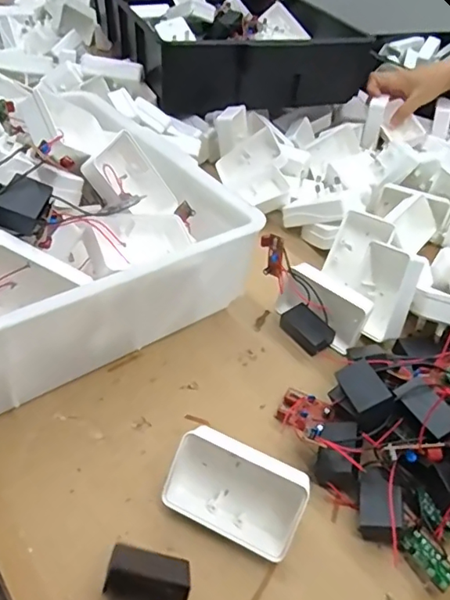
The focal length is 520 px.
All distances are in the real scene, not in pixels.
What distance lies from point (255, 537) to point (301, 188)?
45.2 centimetres

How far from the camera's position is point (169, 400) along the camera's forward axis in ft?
1.438

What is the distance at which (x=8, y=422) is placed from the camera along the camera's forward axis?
39.9cm

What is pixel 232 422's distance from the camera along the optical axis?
43.3 centimetres

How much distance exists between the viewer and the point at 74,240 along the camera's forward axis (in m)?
0.412

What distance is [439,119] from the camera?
0.853 m

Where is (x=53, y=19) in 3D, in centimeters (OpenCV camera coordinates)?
(-36.4, -59.5, 109.6)

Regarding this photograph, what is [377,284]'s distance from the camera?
1.745ft

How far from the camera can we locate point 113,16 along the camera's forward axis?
3.020 feet

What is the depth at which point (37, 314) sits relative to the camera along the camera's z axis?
0.351 m

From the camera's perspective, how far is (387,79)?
2.769 ft

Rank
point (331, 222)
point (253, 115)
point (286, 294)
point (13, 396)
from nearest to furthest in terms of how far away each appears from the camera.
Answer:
1. point (13, 396)
2. point (286, 294)
3. point (331, 222)
4. point (253, 115)

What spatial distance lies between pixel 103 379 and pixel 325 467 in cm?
19.3

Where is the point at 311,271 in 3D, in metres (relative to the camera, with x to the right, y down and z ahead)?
(0.084, -0.028, 0.510)

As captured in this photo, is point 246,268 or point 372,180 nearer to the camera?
point 246,268

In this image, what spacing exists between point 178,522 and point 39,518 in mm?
92

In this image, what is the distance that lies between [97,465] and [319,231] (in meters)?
0.379

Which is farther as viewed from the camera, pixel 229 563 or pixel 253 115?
pixel 253 115

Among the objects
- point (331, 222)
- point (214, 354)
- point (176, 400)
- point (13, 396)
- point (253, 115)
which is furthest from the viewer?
point (253, 115)

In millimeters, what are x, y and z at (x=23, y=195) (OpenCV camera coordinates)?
(-148, -76, 382)

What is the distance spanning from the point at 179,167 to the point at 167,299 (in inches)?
6.53

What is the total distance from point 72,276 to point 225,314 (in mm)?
174

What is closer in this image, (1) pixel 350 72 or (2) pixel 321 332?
(2) pixel 321 332
